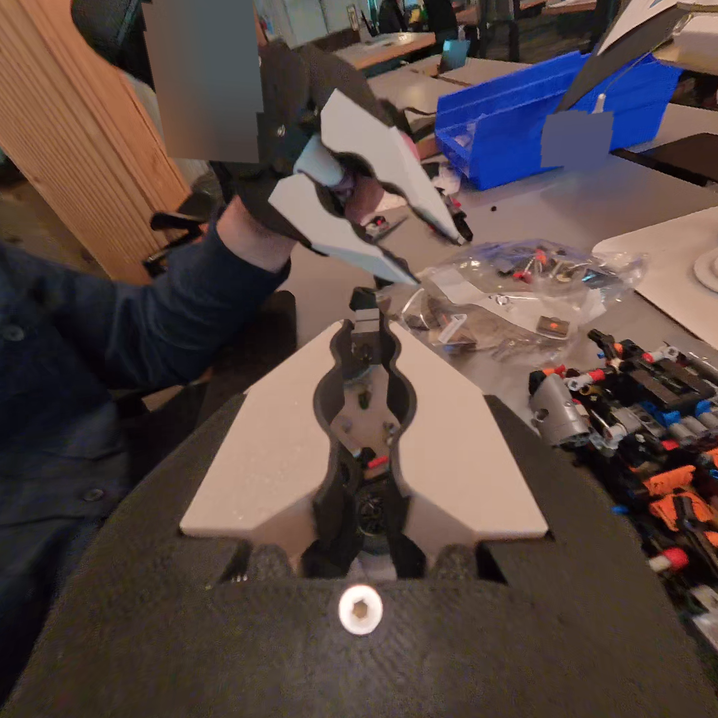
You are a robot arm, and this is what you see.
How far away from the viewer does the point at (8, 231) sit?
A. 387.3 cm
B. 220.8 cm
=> B
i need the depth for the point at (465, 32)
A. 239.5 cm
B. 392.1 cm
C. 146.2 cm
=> B
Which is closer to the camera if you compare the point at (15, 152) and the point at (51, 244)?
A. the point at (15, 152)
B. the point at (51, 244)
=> A
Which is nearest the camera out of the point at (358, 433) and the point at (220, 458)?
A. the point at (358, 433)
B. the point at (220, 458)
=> B
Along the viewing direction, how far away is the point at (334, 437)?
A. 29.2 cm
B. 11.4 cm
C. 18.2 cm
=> A
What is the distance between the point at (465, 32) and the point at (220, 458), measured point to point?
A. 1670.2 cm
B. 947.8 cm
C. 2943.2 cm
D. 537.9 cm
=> D
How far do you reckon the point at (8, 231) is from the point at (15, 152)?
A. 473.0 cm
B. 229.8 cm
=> B
